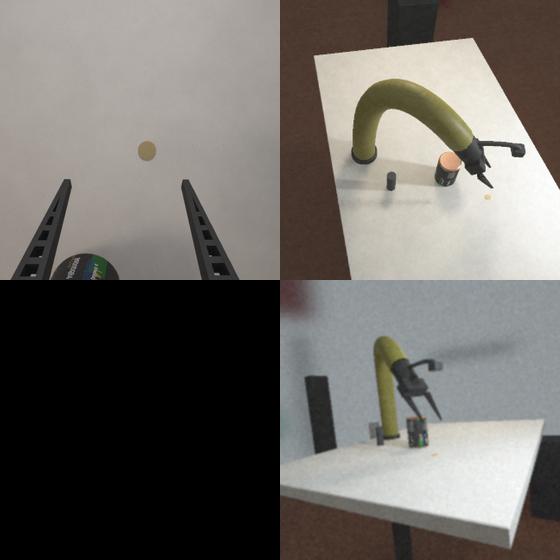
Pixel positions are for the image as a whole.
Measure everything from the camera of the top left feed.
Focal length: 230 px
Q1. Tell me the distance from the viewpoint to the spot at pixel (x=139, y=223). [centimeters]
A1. 24.8 centimeters.

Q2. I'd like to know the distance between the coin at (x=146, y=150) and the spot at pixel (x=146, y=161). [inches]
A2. It comes to 0.5 inches.

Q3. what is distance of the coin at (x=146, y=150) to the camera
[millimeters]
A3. Estimated at 245 millimeters.

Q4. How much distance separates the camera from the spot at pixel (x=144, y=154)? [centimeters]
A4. About 24.5 centimeters.

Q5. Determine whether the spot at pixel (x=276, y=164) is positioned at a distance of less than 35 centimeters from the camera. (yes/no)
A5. yes

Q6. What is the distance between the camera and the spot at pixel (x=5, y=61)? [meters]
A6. 0.238 meters, roughly.

